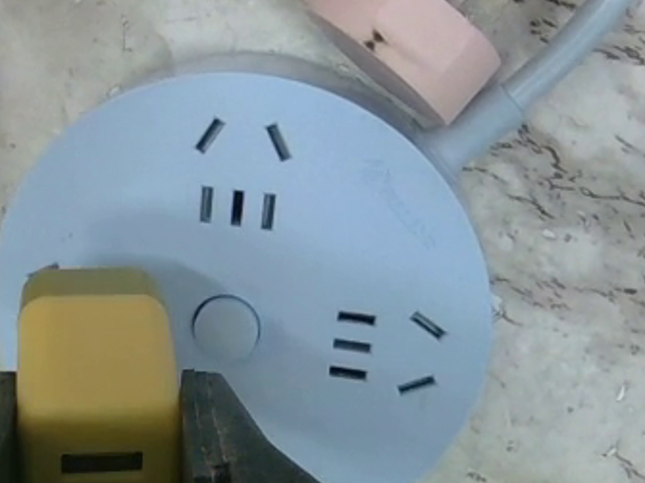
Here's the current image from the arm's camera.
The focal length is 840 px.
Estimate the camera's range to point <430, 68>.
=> Estimated at 6.4 inches.
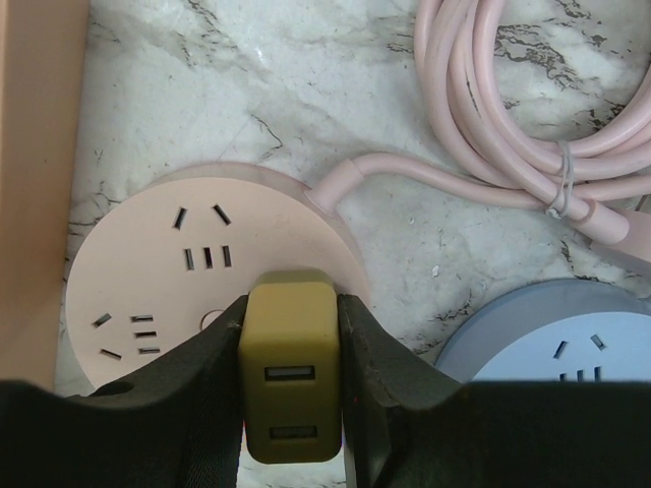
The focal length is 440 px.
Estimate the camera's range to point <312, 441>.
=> Estimated at 4.6 inches.
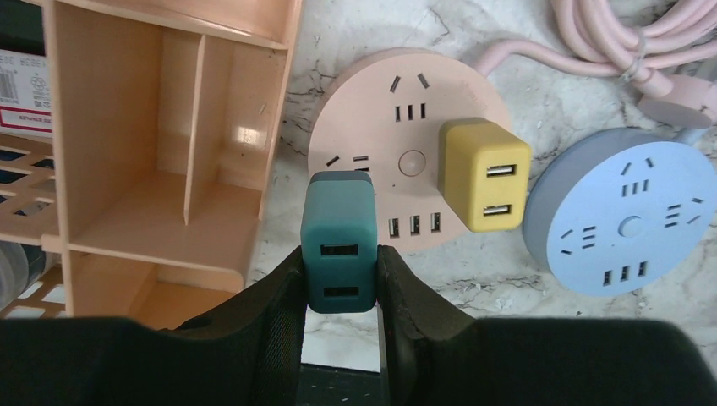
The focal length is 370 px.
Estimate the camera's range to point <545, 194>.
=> Estimated at 8.8 inches.
